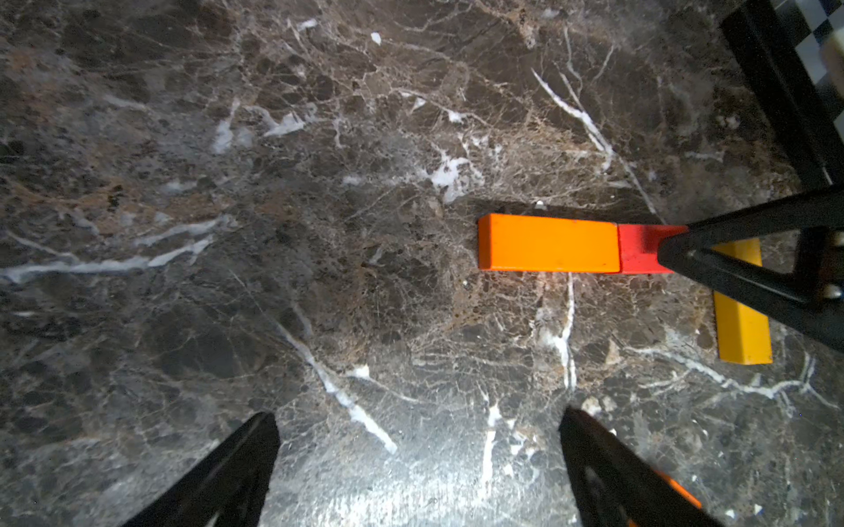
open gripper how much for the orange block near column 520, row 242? ~29 millimeters.
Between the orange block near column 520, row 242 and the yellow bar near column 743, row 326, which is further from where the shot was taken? The yellow bar.
